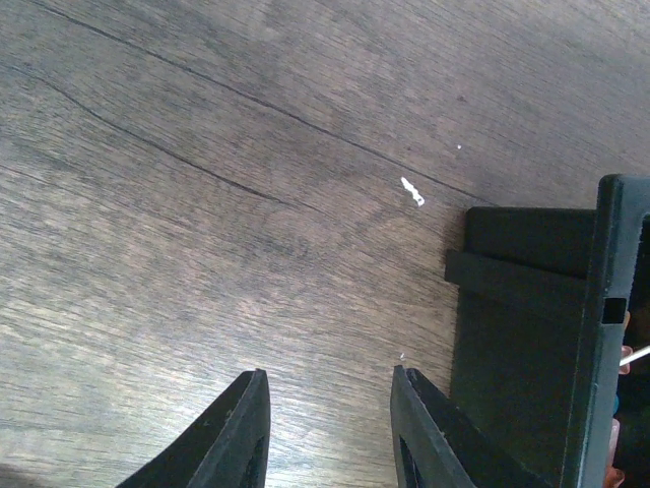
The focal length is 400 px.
To be in line with the end black bin at (544, 277), the fingertips should slide 66 millimeters to the right.
The fingertips would draw level with the end black bin at (544, 277) after a forward move of 36 millimeters.
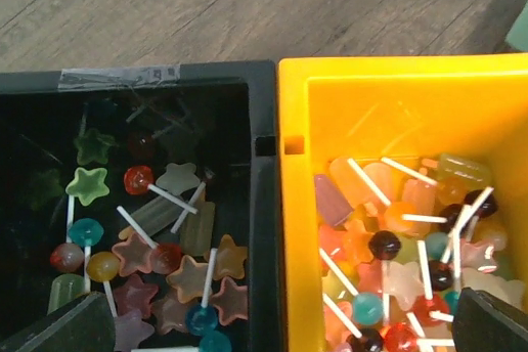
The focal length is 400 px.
To be in line with the end black bin at (14, 121), the fingertips should slide 107 millimeters to the left.
The fingertips would draw level with the end black bin at (14, 121) after a forward move of 80 millimeters.
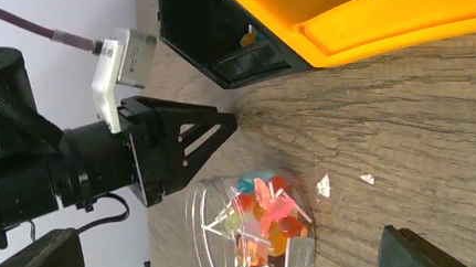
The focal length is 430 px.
To be in line with the jar at (249, 222), the fingertips should slide 14 millimeters to the right.
The fingertips would draw level with the jar at (249, 222) after a forward move of 164 millimeters.
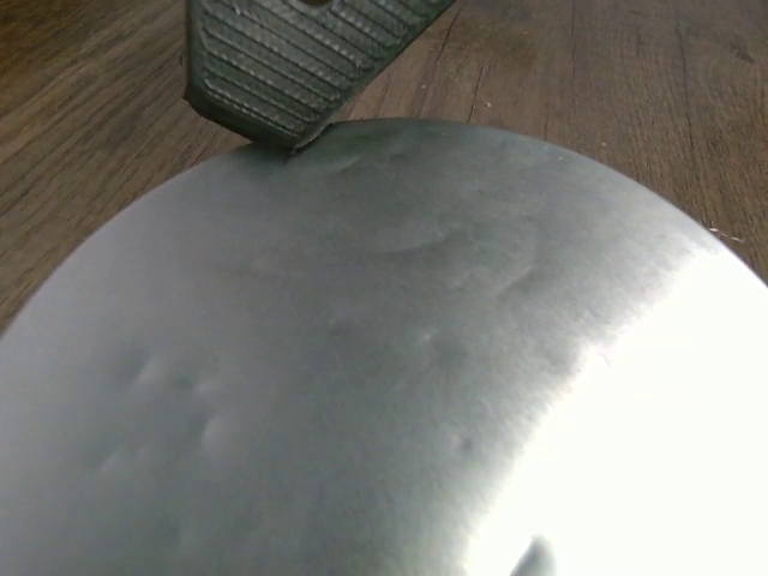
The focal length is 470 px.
To be in line with the dimpled silver round lid at (423, 348), the fingertips should slide 3 millimeters to the right.
